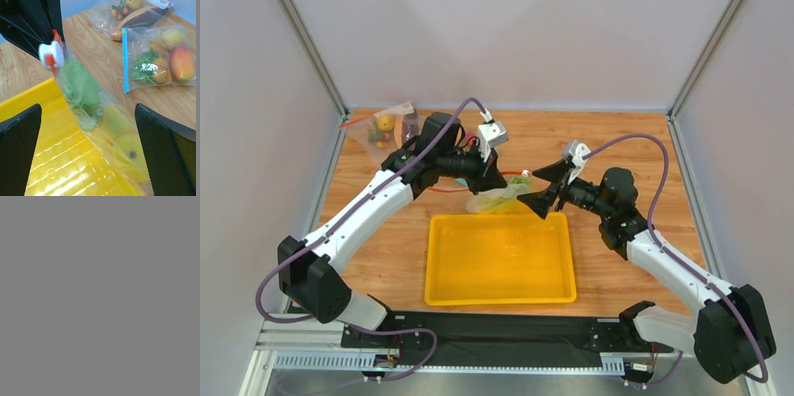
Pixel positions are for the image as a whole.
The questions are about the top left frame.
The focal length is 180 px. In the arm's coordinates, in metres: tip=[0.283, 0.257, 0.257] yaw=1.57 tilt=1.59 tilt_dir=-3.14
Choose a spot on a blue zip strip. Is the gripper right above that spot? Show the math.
Blue zip strip: at (126, 64)
Where the gripper would land: (88, 110)
Gap right in the picture ≈ 0.071 m
Gap up in the picture ≈ 0.274 m
Picture right, in the arm's axes = (cos(yaw), sin(yaw)) = (cos(1.57), sin(1.57)) = (0.001, 1.000)
Picture up, in the arm's axes = (-sin(yaw), cos(yaw)) = (-1.000, 0.001)
Move = gap right × picture right + gap up × picture up = 0.071 × (0.001, 1.000) + 0.274 × (-1.000, 0.001) = (-0.274, 0.071) m
Goal = tip + move = (0.283, 0.257) + (-0.274, 0.071) = (0.009, 0.328) m
Distance to move = √((-0.274)² + 0.071²) = 0.283 m
Lined up (within 0.02 m)? 0.283 ≥ 0.02, so no
